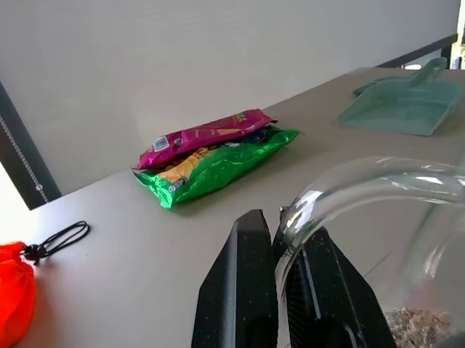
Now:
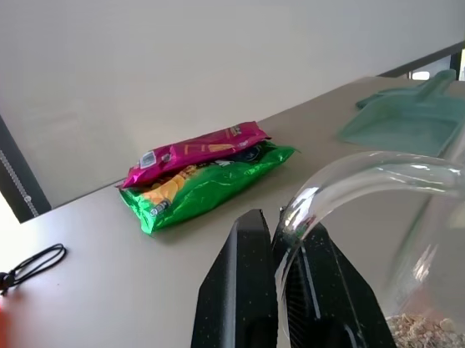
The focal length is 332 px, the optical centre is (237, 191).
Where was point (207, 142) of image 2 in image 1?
[216, 127]
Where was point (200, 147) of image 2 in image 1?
[210, 131]
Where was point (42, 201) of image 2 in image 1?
[52, 189]
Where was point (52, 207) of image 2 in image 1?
[63, 193]
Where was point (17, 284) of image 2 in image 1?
[48, 256]
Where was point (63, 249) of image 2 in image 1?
[86, 226]
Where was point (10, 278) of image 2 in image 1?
[42, 249]
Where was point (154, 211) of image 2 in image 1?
[172, 188]
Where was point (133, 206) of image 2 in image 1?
[150, 186]
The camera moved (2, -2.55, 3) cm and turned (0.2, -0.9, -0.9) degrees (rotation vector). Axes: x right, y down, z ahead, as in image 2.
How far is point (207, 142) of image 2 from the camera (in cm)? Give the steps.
In image 1: (216, 127)
Lens distortion: small
With the camera's turn undone = (216, 127) rotated by (-0.2, 0.9, 0.9) degrees = (222, 128)
Parallax in x = 222 − 207 = 15 px
Pixels from centre = 222 − 237 = -15 px
Depth = (focal length × move right − pixels from centre × move ahead) / parallax = (332 × 2 − (-15) × 3) / 15 = (664 − (-45)) / 15 = 709 / 15 = 47.3 cm
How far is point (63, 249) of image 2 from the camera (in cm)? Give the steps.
In image 1: (86, 226)
Lens distortion: small
With the camera's turn undone = (86, 226) rotated by (-0.2, 0.9, 0.9) degrees = (92, 225)
Parallax in x = 92 − 63 = 29 px
Pixels from centre = 92 − 237 = -145 px
Depth = (focal length × move right − pixels from centre × move ahead) / parallax = (332 × 2 − (-145) × 3) / 29 = (664 − (-435)) / 29 = 1099 / 29 = 37.9 cm
